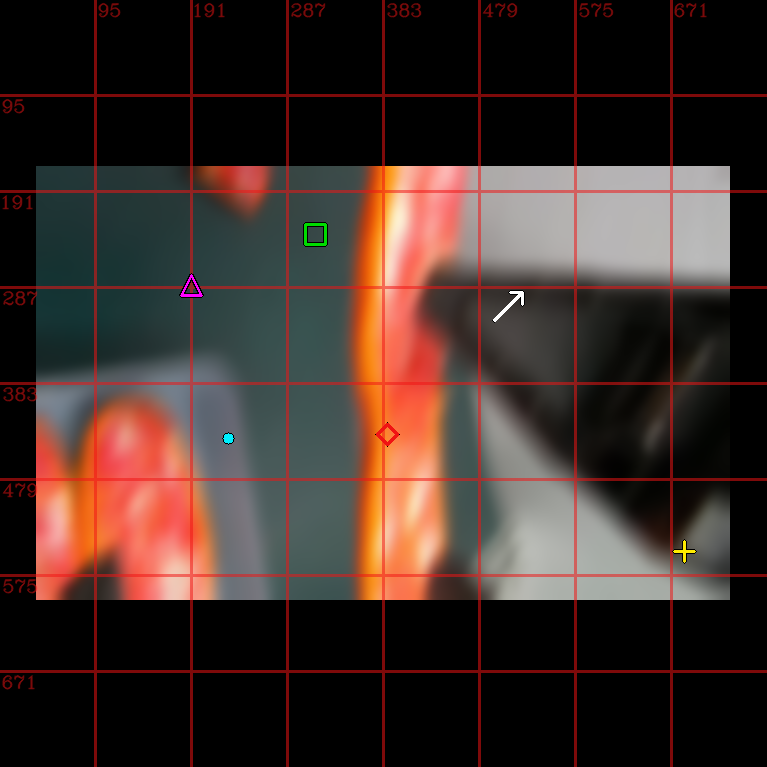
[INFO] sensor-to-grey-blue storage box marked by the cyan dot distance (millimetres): 261
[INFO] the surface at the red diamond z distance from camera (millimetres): 158
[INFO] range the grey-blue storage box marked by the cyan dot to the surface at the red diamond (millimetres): 144
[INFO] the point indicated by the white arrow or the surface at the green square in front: point indicated by the white arrow
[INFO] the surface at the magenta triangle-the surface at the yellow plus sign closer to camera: surface at the yellow plus sign
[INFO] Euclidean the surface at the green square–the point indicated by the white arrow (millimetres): 300
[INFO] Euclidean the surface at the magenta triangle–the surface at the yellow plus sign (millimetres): 274
